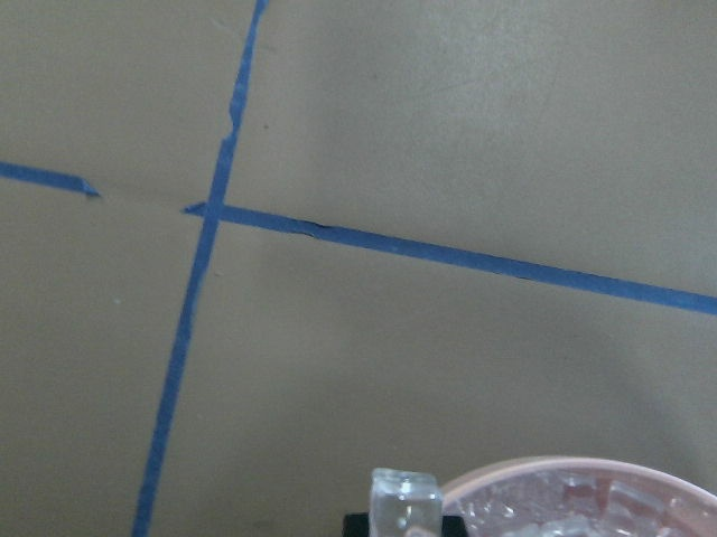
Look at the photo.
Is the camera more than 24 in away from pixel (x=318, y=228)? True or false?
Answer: False
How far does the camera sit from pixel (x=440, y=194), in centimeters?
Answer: Approximately 31.7 cm
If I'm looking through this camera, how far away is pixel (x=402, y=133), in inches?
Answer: Approximately 12.7 in
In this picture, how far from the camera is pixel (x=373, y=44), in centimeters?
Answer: Approximately 33.1 cm
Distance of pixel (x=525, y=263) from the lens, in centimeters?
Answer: Approximately 30.9 cm
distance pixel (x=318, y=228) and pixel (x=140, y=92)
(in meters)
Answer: Approximately 0.150 m
